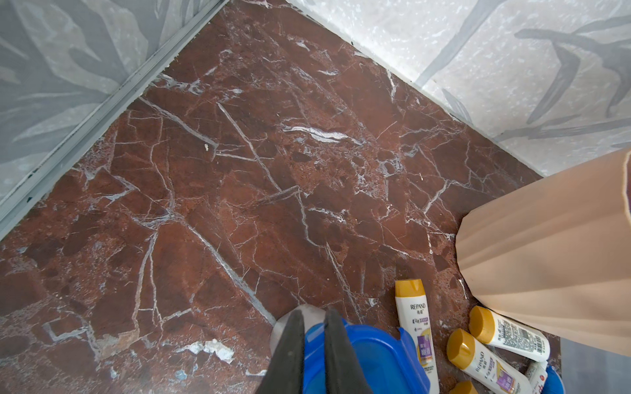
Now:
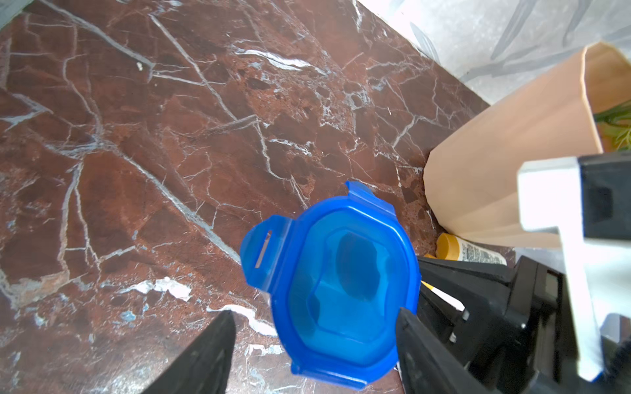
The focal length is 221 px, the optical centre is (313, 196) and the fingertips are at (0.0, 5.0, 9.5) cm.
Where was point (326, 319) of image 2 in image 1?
out of view
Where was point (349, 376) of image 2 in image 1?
out of view
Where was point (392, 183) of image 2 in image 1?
[424, 250]
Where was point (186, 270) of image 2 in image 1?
[230, 333]
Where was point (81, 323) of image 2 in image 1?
[144, 379]
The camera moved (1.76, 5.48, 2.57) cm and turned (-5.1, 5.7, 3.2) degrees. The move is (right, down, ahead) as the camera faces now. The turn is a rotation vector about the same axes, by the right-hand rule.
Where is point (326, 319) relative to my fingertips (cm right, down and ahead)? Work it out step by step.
In image 1: out of view, so can't triangulate
Depth by eye ≈ 11.2 cm
Right of the camera ≈ 0.7 cm
Down from the camera ≈ 5.9 cm
Offset = (right, down, depth) - fingertips = (0.7, 5.9, 11.2) - (0.0, 5.0, 9.5) = (0.7, 0.9, 1.7) cm
Would closing now pinch that exact spot? maybe
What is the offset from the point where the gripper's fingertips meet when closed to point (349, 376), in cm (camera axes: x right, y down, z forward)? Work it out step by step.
In image 1: out of view, so can't triangulate
Depth by eye ≈ 10.1 cm
Right of the camera ≈ 1.6 cm
Down from the camera ≈ 7.7 cm
Offset = (right, down, depth) - fingertips = (1.6, 7.7, 10.1) - (0.0, 5.0, 9.5) = (1.6, 2.7, 0.6) cm
Would closing now pinch that exact spot? no
